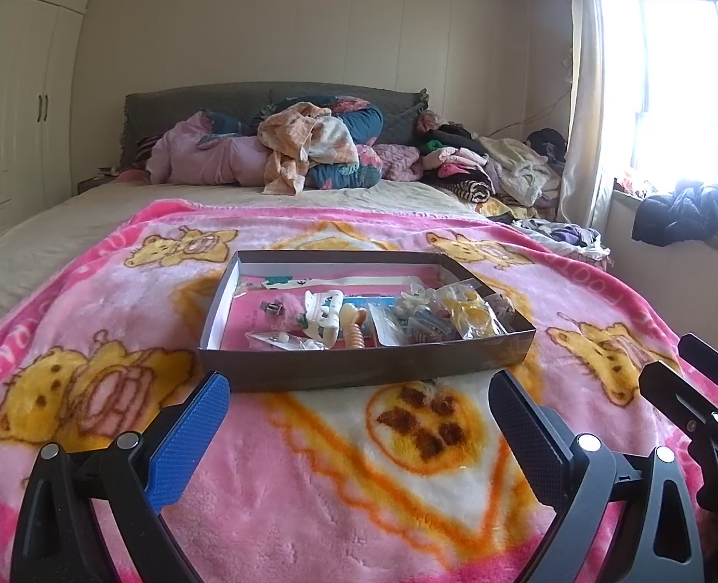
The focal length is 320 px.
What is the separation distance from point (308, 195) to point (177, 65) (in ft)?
6.053

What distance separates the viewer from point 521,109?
2.142 metres

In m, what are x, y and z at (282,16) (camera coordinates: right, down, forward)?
(-0.547, -1.970, 1.616)

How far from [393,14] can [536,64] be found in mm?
1212

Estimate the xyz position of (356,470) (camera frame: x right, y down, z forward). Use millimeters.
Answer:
(-1, 114, 182)

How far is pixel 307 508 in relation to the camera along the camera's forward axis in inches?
6.07

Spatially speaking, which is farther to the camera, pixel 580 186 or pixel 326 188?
pixel 580 186

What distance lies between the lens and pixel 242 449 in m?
0.183

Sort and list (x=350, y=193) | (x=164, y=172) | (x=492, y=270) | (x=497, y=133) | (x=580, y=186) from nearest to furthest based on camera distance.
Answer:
(x=492, y=270)
(x=350, y=193)
(x=164, y=172)
(x=580, y=186)
(x=497, y=133)

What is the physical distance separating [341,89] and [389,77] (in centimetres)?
39.8

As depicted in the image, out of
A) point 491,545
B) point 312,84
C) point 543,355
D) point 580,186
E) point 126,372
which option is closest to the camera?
point 491,545

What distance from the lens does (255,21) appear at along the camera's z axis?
62.80 inches

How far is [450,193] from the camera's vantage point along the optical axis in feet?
5.325

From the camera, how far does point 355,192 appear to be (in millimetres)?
1212

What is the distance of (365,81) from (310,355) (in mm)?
2326

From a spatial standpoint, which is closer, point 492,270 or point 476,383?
point 476,383

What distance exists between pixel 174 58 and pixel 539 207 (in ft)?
8.937

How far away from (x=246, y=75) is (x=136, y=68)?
3.115 ft

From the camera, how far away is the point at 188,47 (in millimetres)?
1584

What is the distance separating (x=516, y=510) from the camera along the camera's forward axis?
0.155 metres

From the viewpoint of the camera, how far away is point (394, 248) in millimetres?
597

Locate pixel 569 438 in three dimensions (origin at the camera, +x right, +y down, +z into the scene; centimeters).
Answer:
(5.9, 4.1, 6.8)

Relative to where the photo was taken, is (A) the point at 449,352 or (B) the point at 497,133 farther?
(B) the point at 497,133
